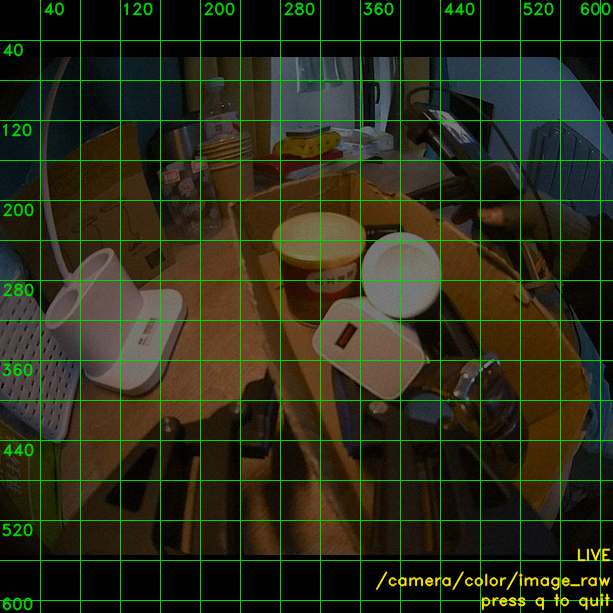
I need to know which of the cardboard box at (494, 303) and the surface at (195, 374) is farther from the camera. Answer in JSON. {"estimate": "surface at (195, 374)"}
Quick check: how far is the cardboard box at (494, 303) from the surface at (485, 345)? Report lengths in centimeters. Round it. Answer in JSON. {"estimate_cm": 3}
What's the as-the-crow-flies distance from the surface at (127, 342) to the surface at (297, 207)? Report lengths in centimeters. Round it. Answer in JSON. {"estimate_cm": 20}
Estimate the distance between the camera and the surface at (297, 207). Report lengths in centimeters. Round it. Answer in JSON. {"estimate_cm": 21}
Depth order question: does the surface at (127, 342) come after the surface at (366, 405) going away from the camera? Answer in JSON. {"estimate": true}
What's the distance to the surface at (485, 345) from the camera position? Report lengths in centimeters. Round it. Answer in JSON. {"estimate_cm": 11}
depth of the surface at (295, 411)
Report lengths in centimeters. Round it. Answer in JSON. {"estimate_cm": 7}
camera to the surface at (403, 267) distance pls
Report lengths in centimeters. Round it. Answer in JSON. {"estimate_cm": 9}
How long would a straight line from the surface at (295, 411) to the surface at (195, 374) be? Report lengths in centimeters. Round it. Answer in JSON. {"estimate_cm": 11}
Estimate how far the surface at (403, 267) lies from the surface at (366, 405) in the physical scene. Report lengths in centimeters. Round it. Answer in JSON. {"estimate_cm": 6}
